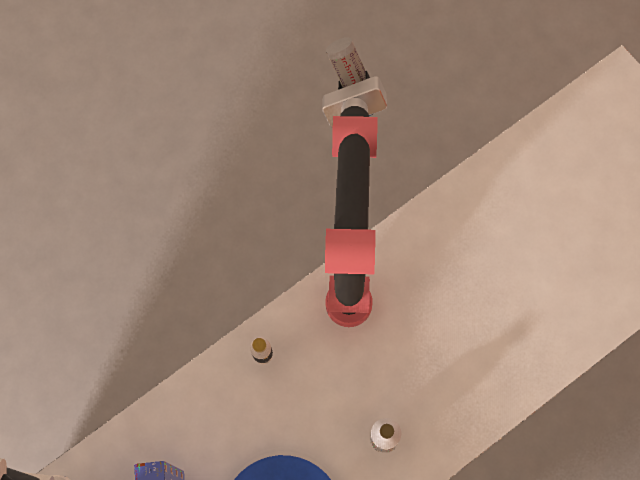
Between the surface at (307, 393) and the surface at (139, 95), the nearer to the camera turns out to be the surface at (307, 393).
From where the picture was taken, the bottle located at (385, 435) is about 2.3 m away.
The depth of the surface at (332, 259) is 1.9 m.
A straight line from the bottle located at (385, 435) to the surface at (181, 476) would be 0.5 m long.
